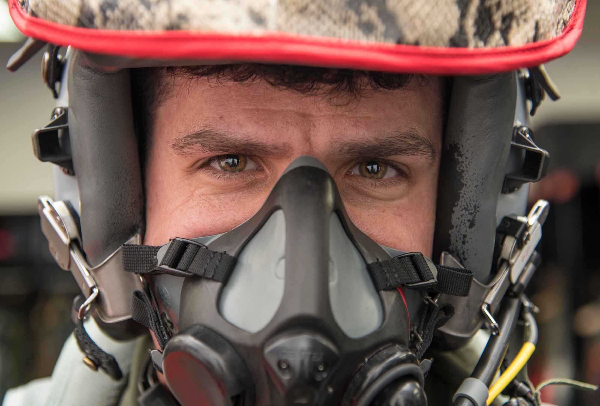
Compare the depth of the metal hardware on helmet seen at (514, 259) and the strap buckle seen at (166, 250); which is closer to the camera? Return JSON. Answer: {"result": "strap buckle"}
